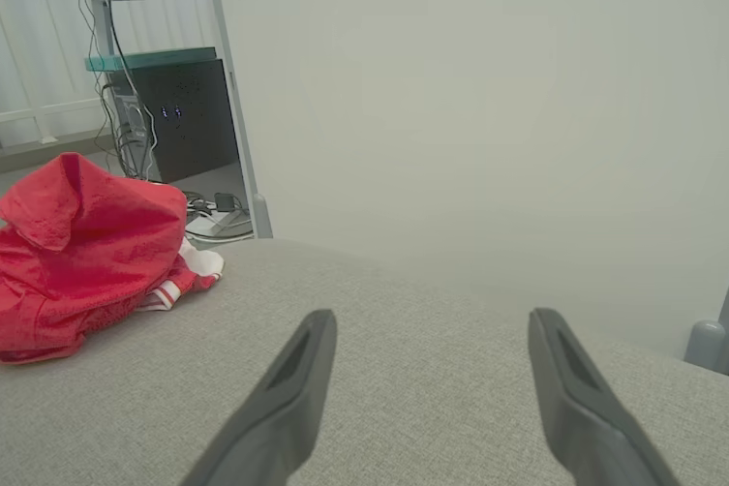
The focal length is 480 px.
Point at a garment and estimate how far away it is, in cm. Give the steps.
Position in the image: (64, 270)
Opposite edges: (22, 179), (102, 327)
Apparent size = sqrt((102 - 22)**2 + (327 - 179)**2) = 168 px
True size ~ 12.9 cm
Depth = focal length * true size / apparent size = 480 * 12.9 / 168 = 36.9 cm
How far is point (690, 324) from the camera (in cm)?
64.1
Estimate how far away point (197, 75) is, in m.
2.088
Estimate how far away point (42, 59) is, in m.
2.516
